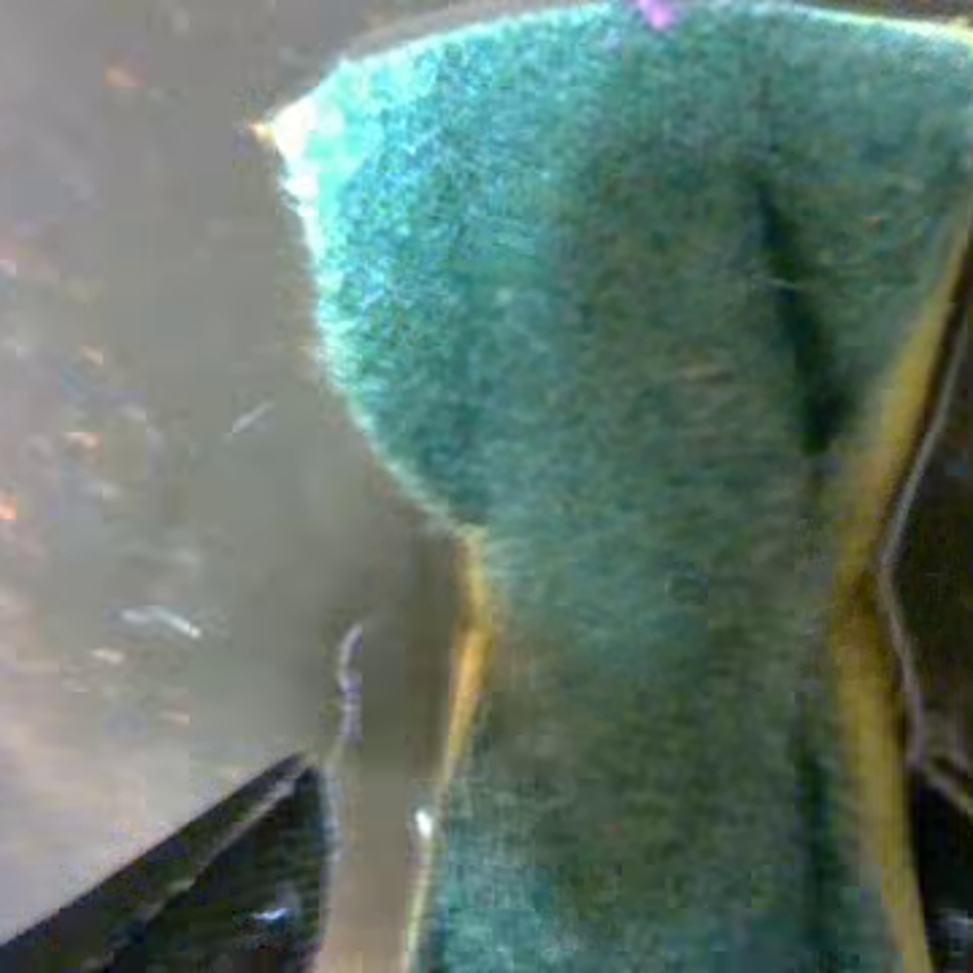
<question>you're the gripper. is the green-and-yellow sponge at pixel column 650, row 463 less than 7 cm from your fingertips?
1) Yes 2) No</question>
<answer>1</answer>
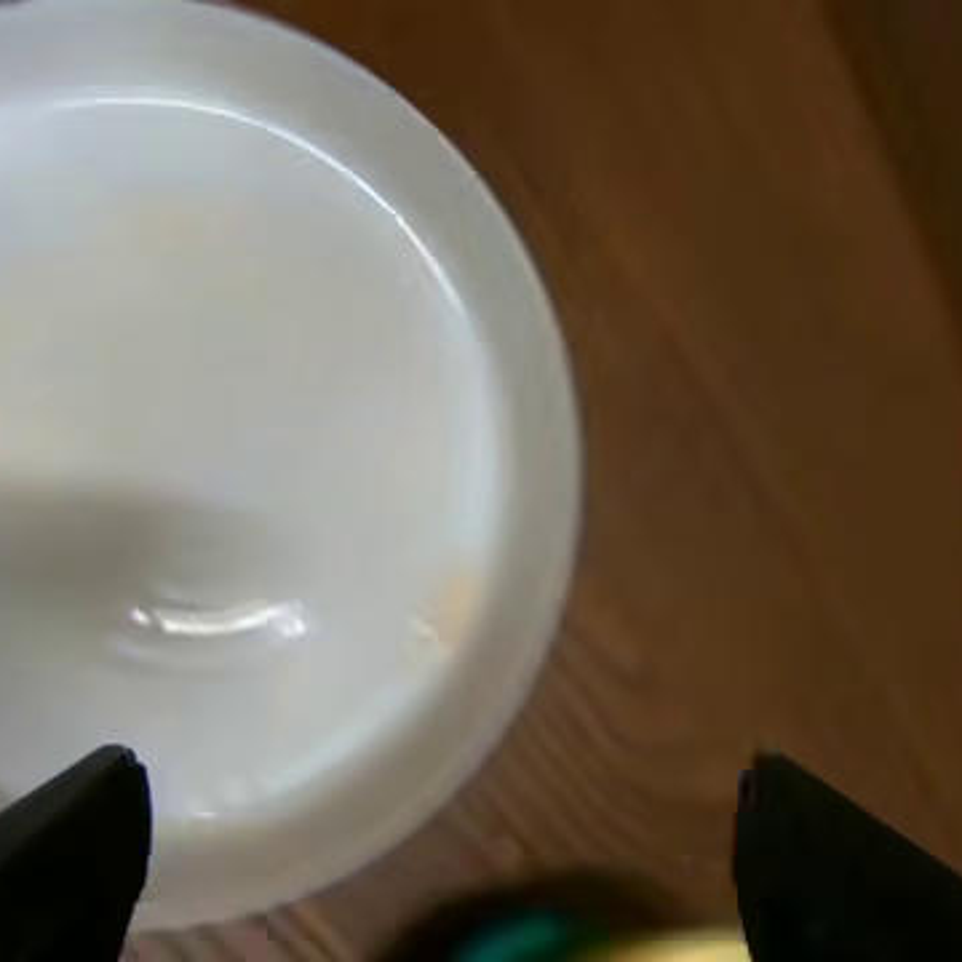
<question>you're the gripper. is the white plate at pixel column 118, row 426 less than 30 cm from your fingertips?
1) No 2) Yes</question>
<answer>2</answer>
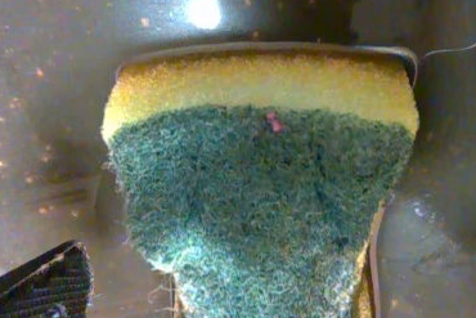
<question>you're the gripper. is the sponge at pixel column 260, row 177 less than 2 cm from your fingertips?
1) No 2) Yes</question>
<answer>1</answer>
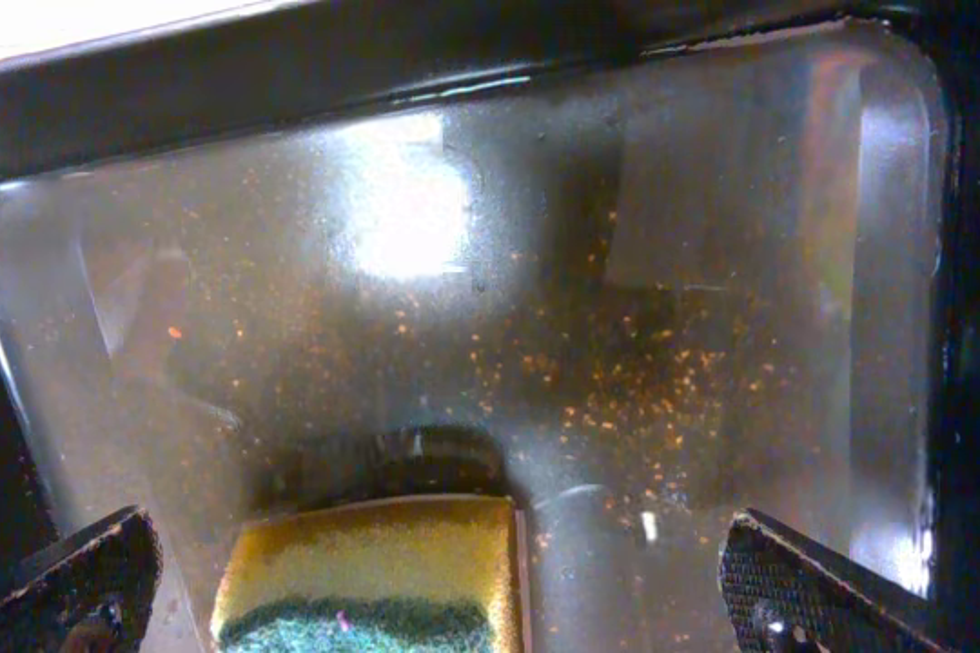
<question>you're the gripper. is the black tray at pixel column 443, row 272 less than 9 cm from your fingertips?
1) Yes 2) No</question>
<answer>1</answer>
